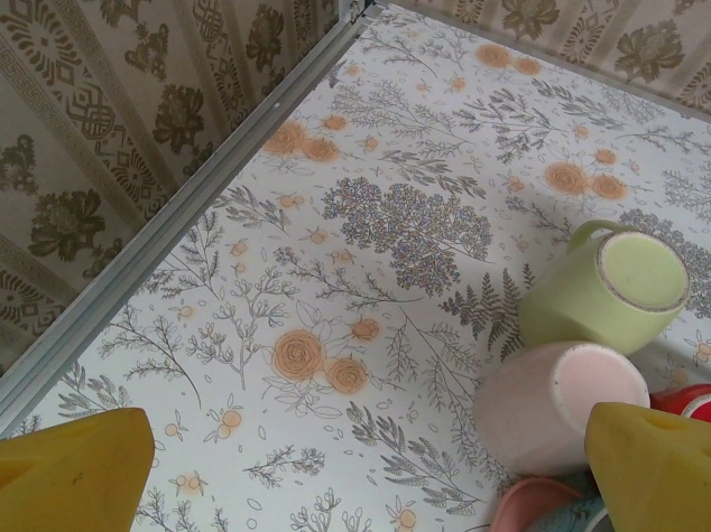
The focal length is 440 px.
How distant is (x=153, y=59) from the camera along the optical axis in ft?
1.184

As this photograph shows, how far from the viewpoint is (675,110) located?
473 mm

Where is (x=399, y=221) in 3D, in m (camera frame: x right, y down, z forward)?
(0.040, -0.040, 0.394)

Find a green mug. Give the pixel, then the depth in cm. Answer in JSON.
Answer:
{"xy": [615, 292], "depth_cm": 25.5}

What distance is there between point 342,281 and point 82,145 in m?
0.231

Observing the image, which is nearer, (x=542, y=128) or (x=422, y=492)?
(x=422, y=492)

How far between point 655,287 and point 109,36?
1.335 ft

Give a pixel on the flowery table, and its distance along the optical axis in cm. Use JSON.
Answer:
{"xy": [390, 221], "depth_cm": 39.4}

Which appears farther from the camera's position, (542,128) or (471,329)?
(542,128)

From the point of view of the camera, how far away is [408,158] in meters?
0.427

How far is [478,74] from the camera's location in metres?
0.485

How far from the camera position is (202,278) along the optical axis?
36.4 centimetres

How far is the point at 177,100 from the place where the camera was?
0.407 meters

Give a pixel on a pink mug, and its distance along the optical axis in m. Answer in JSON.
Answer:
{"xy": [553, 406], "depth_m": 0.227}

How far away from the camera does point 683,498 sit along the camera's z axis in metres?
0.066

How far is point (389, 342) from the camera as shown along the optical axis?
13.51 inches

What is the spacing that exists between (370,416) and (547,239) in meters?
0.222

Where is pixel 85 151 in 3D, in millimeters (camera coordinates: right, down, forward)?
(-213, -91, 345)

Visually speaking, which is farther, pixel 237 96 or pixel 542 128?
pixel 237 96
